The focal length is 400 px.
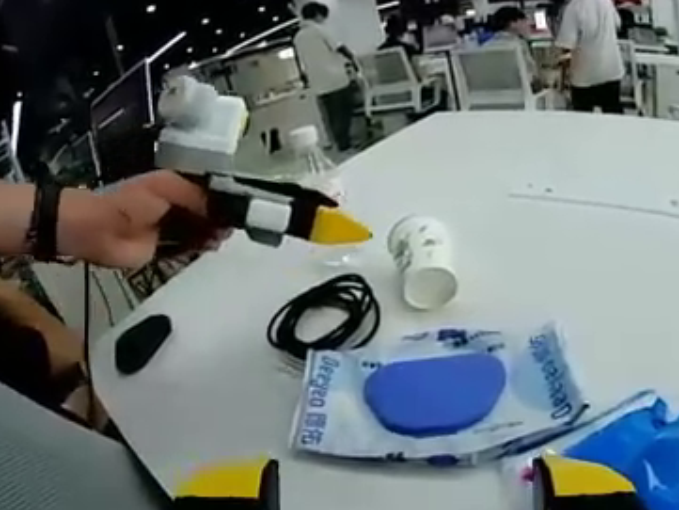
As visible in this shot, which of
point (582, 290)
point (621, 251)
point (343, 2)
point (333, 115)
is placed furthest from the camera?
point (343, 2)

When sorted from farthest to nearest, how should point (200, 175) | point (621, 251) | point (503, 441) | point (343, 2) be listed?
point (343, 2), point (621, 251), point (200, 175), point (503, 441)

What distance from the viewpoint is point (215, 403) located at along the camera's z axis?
1.148ft

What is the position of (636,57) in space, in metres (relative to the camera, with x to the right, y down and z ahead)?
(1.939, -1.449, 1.918)

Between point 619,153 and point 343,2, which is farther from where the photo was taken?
point 343,2

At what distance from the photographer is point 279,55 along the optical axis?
499.1cm

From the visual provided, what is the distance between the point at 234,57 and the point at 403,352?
5775mm

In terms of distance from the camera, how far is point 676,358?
0.219m

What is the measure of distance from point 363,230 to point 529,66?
2334 millimetres

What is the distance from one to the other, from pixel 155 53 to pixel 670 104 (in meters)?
6.297

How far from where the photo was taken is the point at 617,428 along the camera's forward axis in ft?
0.618

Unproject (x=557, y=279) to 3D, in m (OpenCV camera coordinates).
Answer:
(0.215, 0.021, 0.352)

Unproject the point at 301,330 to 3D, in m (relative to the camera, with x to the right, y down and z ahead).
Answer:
(-0.040, 0.077, 0.407)

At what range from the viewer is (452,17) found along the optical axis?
299.6 cm

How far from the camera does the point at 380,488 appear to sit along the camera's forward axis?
228mm

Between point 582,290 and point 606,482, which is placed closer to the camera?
point 606,482

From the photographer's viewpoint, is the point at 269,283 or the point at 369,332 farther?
the point at 269,283

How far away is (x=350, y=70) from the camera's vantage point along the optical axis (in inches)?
123.35

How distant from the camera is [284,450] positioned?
280mm

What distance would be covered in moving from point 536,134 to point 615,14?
1932 mm

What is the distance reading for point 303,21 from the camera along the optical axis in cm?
319.4

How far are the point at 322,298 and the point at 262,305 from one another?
0.092 metres

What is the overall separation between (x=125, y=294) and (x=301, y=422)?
158.7 cm
